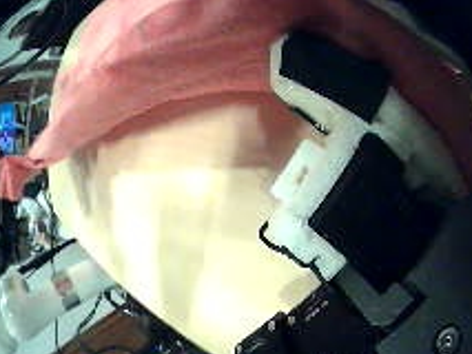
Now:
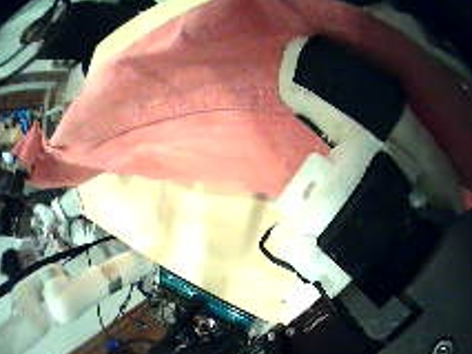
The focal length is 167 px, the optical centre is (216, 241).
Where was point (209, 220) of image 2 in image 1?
[155, 237]
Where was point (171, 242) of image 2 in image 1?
[120, 259]
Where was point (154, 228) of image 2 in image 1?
[103, 239]
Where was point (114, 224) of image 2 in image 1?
[73, 227]
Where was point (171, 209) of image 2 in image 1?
[114, 216]
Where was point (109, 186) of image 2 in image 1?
[66, 184]
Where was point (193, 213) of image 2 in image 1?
[136, 225]
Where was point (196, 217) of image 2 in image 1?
[139, 232]
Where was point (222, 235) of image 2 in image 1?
[173, 262]
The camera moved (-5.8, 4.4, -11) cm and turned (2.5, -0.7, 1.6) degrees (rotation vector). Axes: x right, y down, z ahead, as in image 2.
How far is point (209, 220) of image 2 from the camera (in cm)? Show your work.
Match in image 1: (155, 237)
Lens distortion: small
Corrected for the turn = (155, 237) rotated by (-2.5, 0.7, -1.6) degrees = (157, 246)
Shift in x = 157 - 209 = -52 px
Pixels from centre = 157 - 216 = -59 px
Depth = (focal length · move right - pixels from centre · move ahead) / shift = (167 · (-5.8) - (-59) · (-11)) / (-52) = (-968.6 - 649) / (-52) = -1617.6 / (-52) = 31.1 cm
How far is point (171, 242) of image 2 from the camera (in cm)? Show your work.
Match in image 1: (120, 259)
Lens distortion: too large to triangulate
Estimated depth ≈ 37.2 cm
